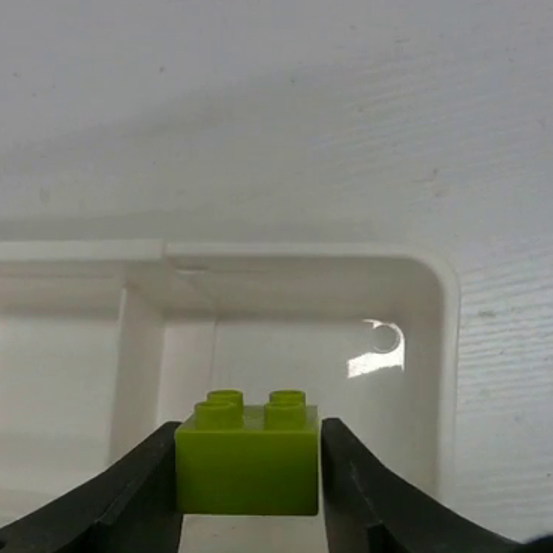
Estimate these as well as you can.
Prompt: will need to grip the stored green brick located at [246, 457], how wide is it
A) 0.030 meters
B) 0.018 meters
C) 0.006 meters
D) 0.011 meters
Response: A

